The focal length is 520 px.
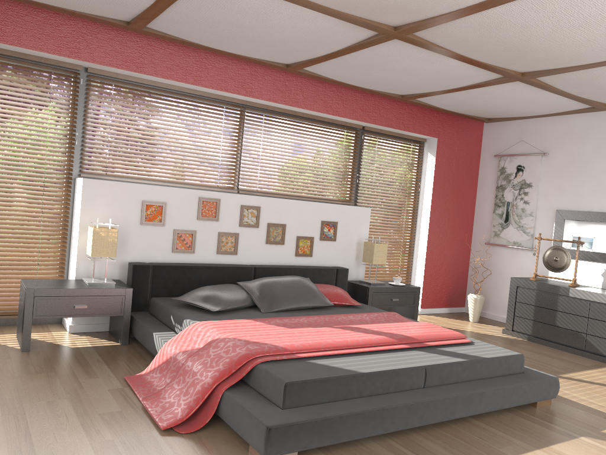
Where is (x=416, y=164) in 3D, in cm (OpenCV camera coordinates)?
(137, -76, 630)

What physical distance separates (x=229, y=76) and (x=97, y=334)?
2.47 metres

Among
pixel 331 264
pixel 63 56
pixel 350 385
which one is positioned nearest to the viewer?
pixel 350 385

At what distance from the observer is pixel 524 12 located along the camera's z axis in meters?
3.00

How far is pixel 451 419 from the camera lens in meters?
2.87

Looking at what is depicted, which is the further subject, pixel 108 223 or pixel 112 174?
pixel 112 174

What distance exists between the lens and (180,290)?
14.2 feet

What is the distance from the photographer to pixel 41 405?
8.78ft

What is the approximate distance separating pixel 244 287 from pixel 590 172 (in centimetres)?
385

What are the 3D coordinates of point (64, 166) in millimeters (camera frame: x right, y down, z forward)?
(-1942, -493, 4268)

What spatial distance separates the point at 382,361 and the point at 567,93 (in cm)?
322

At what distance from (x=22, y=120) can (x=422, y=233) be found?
4.36m

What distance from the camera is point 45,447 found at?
226cm

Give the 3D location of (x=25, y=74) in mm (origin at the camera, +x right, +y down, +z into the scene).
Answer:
(-2152, -1185, 4065)

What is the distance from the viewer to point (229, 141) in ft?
16.5

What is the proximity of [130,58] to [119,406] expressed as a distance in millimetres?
2781

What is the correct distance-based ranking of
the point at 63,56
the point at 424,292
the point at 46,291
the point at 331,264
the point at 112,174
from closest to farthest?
the point at 46,291
the point at 63,56
the point at 112,174
the point at 331,264
the point at 424,292

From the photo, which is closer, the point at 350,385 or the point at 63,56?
the point at 350,385

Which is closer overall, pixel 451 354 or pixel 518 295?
pixel 451 354

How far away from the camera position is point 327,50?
4.05 m

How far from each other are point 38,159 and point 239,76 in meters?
1.84

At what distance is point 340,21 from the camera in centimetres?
345

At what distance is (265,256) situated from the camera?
16.3ft
